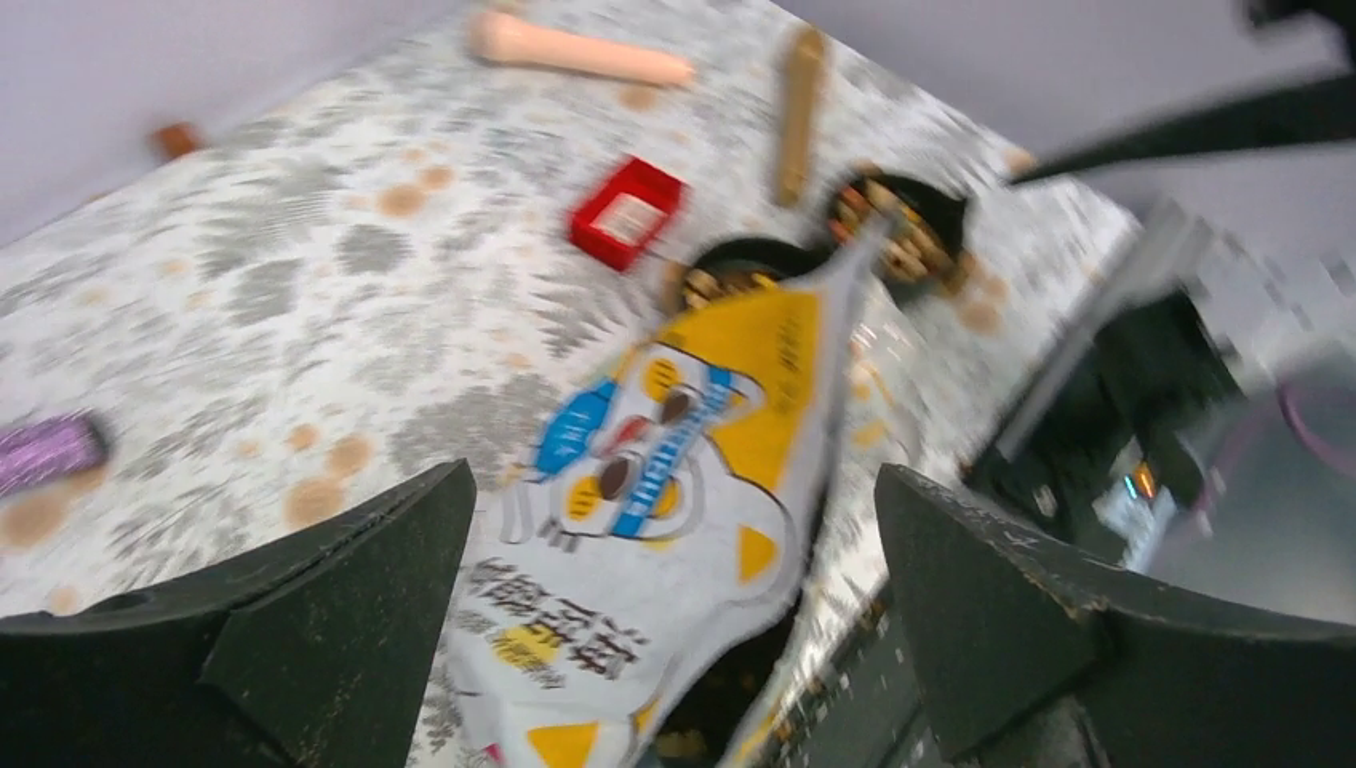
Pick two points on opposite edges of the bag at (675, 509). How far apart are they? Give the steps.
Real size ≈ 21.1 cm
Edges: (462, 723), (848, 336)
Size in the image = √((848 - 462)² + (723 - 336)²) = 547 px
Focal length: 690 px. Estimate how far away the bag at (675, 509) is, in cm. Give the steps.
Distance from the camera = focal length × real size / size in the image = 690 × 21.1 / 547 = 26.6 cm
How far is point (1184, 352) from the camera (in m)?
0.43
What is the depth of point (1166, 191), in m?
0.70
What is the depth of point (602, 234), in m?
0.58
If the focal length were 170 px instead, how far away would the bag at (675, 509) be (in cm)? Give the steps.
Distance from the camera = focal length × real size / size in the image = 170 × 21.1 / 547 = 6.6 cm
